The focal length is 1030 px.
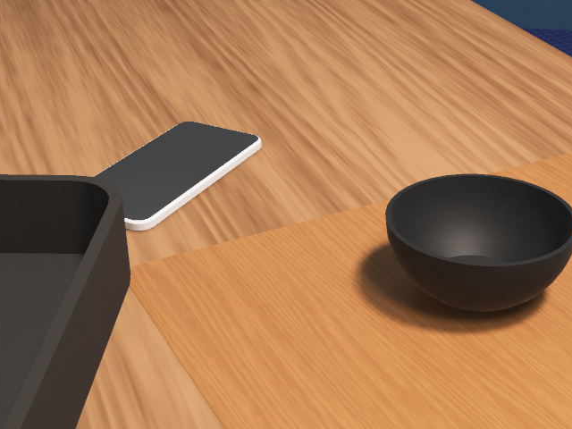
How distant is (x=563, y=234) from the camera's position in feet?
1.940

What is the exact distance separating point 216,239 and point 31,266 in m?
0.117

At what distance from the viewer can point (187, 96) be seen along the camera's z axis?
0.884 meters

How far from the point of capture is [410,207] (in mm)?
619

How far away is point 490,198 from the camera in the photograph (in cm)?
63.1

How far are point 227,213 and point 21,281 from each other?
0.147m

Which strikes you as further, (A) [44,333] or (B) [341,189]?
(B) [341,189]

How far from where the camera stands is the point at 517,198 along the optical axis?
0.623m

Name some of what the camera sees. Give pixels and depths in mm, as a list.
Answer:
- bowl (481,235): 632 mm
- phone (175,170): 737 mm

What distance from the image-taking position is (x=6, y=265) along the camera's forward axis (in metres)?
0.636

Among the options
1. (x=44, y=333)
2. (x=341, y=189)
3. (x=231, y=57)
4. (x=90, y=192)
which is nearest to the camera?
(x=44, y=333)

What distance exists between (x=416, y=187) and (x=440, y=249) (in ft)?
0.138

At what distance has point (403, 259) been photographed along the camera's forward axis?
1.862 ft

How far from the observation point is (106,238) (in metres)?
0.562

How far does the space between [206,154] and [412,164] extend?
0.501 feet

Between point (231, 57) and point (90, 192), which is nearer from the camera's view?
point (90, 192)

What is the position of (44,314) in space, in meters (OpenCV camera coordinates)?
(-0.137, 0.057, 0.588)

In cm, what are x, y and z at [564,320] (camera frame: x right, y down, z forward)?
(15.7, 6.0, 57.4)
